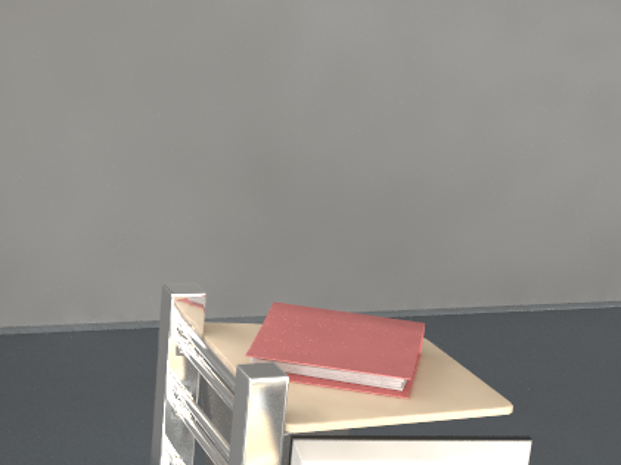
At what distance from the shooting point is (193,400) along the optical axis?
8.82 ft

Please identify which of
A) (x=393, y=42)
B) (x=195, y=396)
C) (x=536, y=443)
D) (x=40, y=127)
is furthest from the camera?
(x=393, y=42)

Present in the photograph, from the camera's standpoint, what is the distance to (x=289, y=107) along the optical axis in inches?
281

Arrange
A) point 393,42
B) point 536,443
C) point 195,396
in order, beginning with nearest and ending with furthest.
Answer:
1. point 195,396
2. point 536,443
3. point 393,42

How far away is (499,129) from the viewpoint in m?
7.67

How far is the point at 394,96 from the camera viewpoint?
24.1 feet

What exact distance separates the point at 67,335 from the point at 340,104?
6.29ft

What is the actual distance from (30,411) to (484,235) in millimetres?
3074

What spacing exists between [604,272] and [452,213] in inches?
48.5

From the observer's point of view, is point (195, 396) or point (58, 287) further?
point (58, 287)

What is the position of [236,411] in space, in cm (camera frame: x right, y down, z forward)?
(-13, 32, 233)

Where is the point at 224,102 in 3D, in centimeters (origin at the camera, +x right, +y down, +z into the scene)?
(-45, -68, 698)

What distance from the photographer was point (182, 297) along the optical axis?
2687 mm

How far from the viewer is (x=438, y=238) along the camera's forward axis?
7716 millimetres

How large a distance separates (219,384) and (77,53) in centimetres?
439

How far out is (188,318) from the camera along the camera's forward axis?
2.70m

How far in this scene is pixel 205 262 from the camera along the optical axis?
7.20m

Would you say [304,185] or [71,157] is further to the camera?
[304,185]

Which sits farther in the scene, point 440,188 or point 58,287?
point 440,188

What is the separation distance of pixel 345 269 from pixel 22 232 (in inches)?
72.2

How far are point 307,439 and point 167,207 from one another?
4455 millimetres

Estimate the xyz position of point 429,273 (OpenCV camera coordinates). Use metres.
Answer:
(0.71, 0.25, 7.76)

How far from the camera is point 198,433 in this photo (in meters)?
2.63
